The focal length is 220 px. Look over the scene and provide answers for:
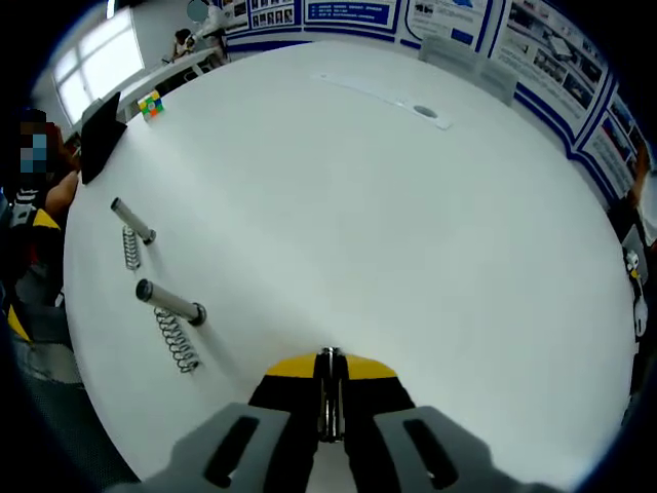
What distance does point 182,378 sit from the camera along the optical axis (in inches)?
4.13

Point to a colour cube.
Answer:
(150, 104)

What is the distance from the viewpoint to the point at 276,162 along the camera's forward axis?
19.4 cm

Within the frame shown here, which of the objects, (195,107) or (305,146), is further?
(195,107)

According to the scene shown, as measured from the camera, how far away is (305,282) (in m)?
0.142

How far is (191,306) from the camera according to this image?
11.6 centimetres

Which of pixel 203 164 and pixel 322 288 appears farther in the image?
pixel 203 164

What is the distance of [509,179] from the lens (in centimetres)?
21.4

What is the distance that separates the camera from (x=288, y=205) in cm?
17.0

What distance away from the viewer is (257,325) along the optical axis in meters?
0.128

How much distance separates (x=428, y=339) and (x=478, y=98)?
0.679 meters

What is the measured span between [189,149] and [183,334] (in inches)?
8.95

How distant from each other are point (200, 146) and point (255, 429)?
290 millimetres

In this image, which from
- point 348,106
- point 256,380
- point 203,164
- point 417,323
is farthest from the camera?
point 348,106

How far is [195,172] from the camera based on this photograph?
190 millimetres

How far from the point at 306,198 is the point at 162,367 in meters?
0.179

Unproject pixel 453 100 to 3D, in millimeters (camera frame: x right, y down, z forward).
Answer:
(265, -336, 330)

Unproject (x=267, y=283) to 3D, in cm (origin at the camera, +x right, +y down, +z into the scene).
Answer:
(-4.4, 2.1, 14.1)
